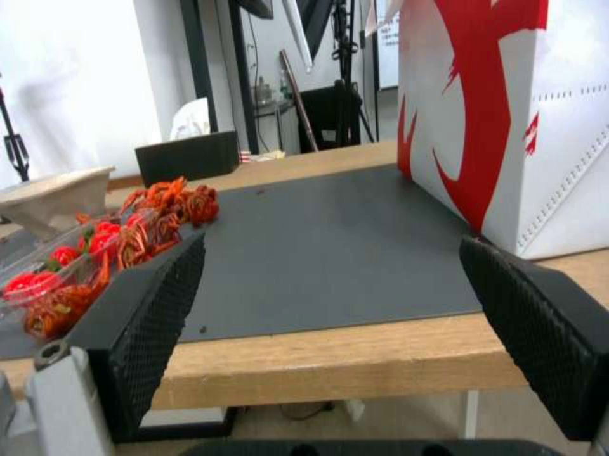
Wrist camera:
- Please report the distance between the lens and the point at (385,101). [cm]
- Depth: 254.4cm.
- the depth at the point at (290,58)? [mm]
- About 2673mm.
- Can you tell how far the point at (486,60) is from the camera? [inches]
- 9.5in.
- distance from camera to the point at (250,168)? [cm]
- 78.0cm, roughly.
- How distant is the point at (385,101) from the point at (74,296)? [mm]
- approx 2568mm
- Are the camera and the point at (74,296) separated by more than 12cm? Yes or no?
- yes
